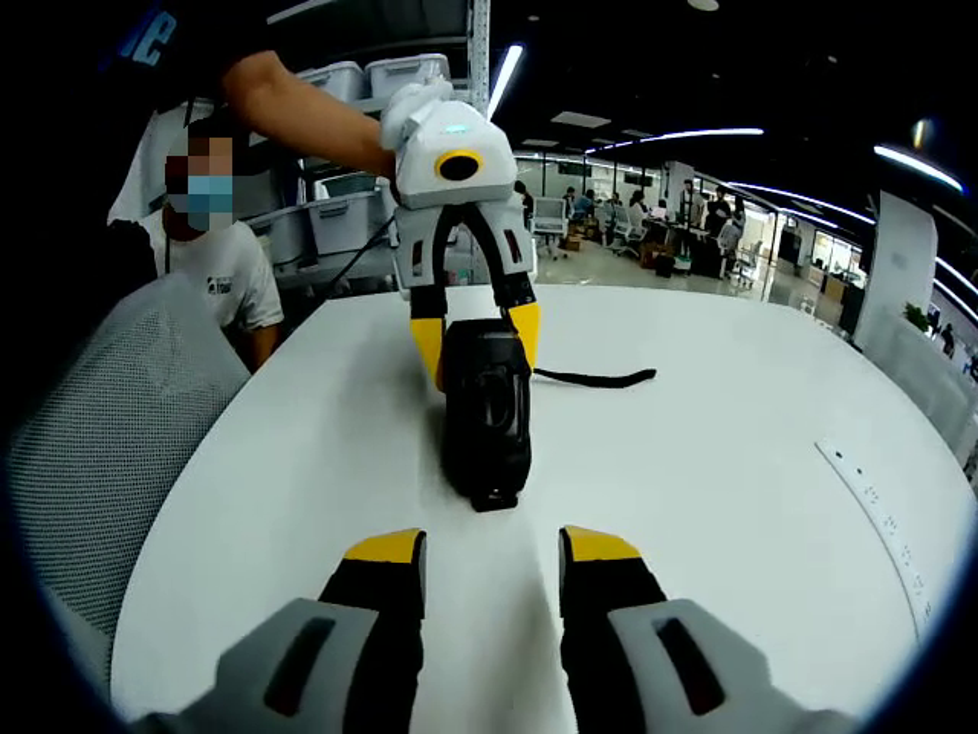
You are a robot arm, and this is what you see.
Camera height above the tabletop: 6.1 inches
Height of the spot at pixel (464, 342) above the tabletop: 3.2 inches
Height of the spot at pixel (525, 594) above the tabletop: 0.0 inches
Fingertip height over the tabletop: 1.4 inches
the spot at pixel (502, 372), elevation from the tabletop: 2.9 inches
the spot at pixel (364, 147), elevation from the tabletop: 8.4 inches
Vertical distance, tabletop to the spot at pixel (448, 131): 7.7 inches
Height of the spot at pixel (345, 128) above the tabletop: 9.4 inches
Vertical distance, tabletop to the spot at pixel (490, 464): 1.2 inches
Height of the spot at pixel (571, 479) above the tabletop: 0.0 inches
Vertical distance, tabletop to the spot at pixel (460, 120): 8.0 inches
